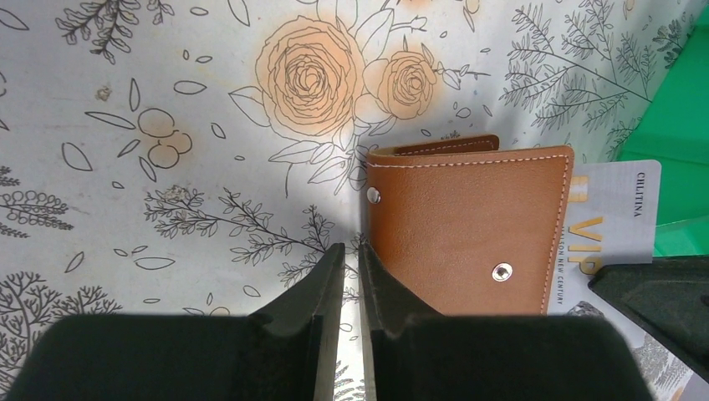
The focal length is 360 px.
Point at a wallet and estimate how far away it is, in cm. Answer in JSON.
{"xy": [466, 198], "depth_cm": 13.4}
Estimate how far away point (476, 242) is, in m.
0.141
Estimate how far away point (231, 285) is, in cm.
13.2
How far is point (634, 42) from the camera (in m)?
0.206
